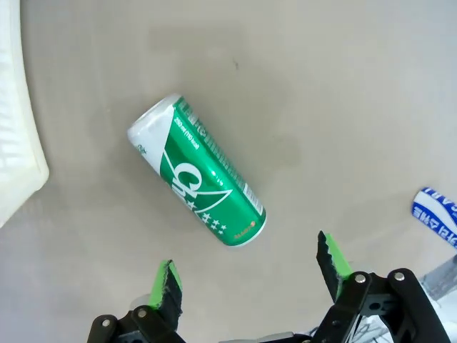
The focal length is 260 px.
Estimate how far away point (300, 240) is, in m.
0.300
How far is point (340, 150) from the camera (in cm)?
26.3
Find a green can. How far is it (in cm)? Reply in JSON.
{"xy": [197, 183], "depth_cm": 19.1}
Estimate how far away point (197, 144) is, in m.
0.183
